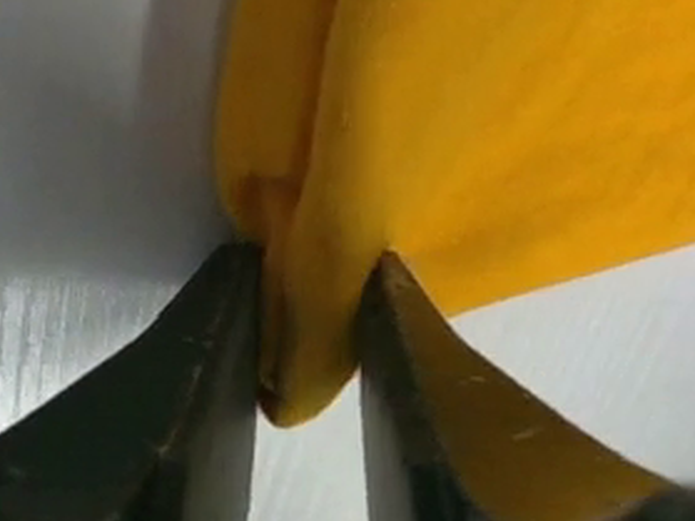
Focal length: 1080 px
depth from camera for pixel column 28, row 6
Tell me briefly.
From the lens, pixel column 28, row 6 is about 10.4 centimetres away.
depth from camera for pixel column 337, row 477
Tell me briefly.
From the lens, pixel column 337, row 477 is about 21.0 centimetres away.
depth from camera for pixel column 153, row 330
Tell me briefly.
From the lens, pixel column 153, row 330 is about 11.1 centimetres away.
depth from camera for pixel column 454, row 474
Tell me briefly.
From the lens, pixel column 454, row 474 is about 7.6 centimetres away.
depth from camera for pixel column 496, row 105
Tell me briefly.
From the lens, pixel column 496, row 105 is about 14.2 centimetres away.
depth from camera for pixel column 561, row 377
Tell me briefly.
From the lens, pixel column 561, row 377 is about 24.3 centimetres away.
